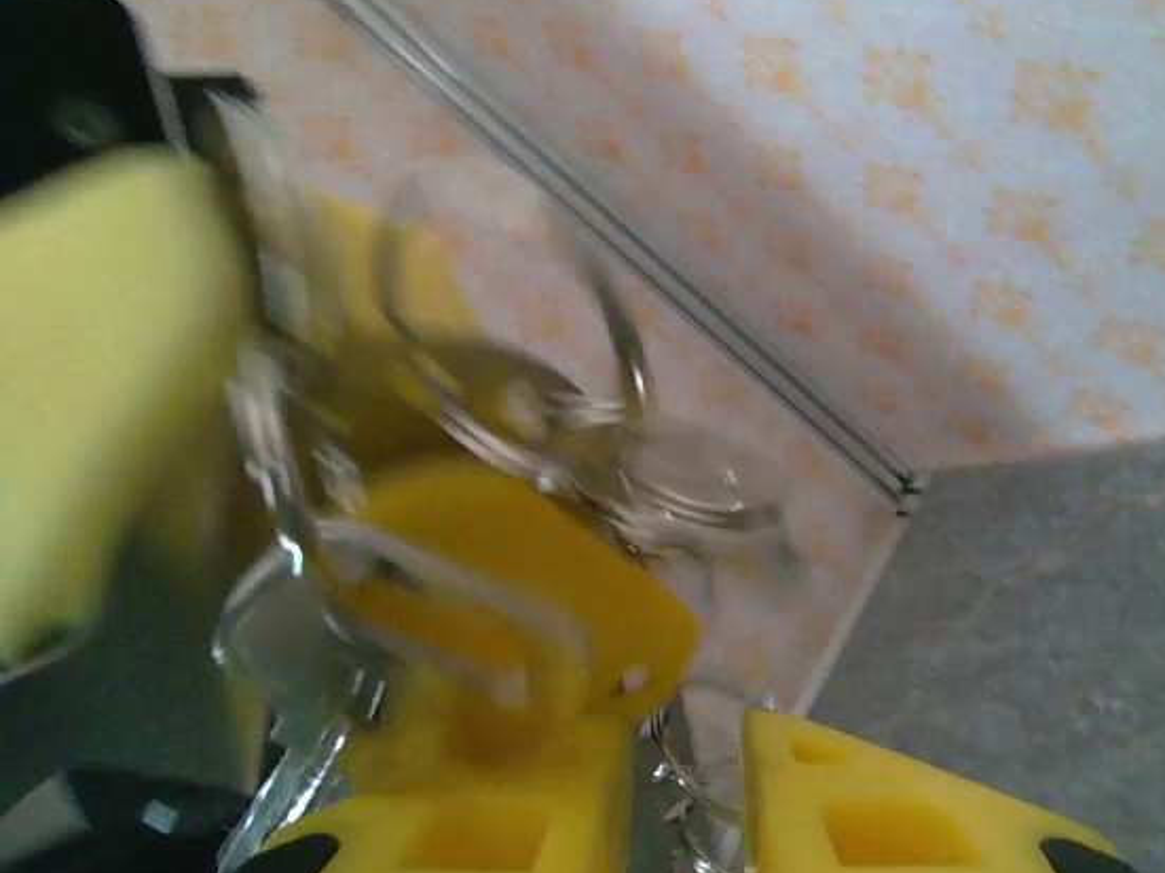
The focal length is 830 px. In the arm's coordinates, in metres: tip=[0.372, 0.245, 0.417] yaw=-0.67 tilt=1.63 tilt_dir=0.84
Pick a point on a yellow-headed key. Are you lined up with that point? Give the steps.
Yellow-headed key: pixel (519, 571)
Spot straight below the gripper: below the image
Offset right in the image ≈ 0.011 m
Offset up in the image ≈ -0.011 m (measured in the arm's xy plane; from this camera angle, the point appears above the landing spot)
Image right, in the arm's axes = (cos(yaw), sin(yaw)) = (cos(-0.67), sin(-0.67)) = (0.784, -0.621)
Image up, in the arm's axes = (-sin(yaw), cos(yaw)) = (0.621, 0.784)
Move = offset right · image right + offset up · image up = 0.011 · (0.784, -0.621) + (-0.011) · (0.621, 0.784) = (0.002, -0.015) m
New position = tip + move = (0.372, 0.245) + (0.002, -0.015) = (0.374, 0.230) m
Length of the move = √(0.002² + (-0.015)²) = 0.015 m
Lined up (within 0.02 m)? 0.015 < 0.02, so yes
